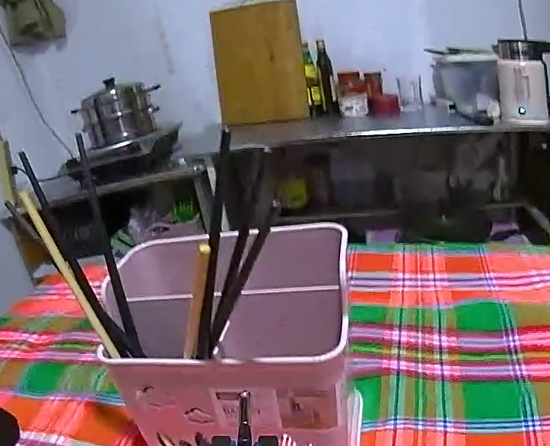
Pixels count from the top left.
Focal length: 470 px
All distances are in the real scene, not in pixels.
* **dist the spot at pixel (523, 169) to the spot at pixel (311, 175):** 0.77 m
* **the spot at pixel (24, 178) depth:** 1.55 m
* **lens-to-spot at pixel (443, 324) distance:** 0.40 m
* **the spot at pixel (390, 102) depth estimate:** 1.50 m
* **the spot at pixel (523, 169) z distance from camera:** 1.50 m
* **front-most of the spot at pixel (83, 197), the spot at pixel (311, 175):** The spot at pixel (83, 197)
